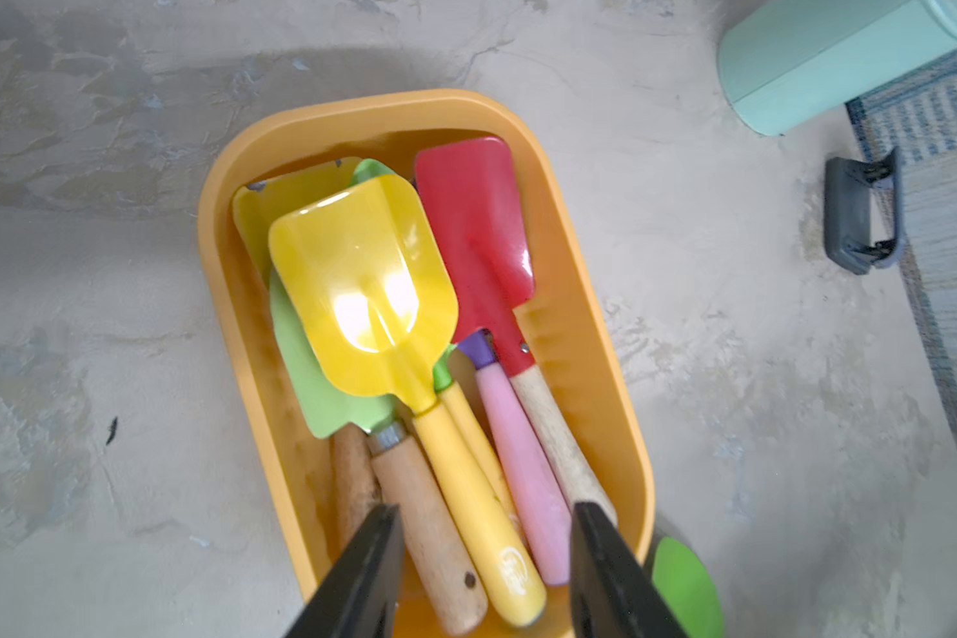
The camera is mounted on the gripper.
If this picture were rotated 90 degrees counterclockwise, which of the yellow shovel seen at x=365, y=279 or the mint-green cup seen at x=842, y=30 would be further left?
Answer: the mint-green cup
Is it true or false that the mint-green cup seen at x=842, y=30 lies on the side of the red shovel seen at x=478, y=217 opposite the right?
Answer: false
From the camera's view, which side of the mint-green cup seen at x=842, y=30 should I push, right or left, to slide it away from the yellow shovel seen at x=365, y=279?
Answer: left
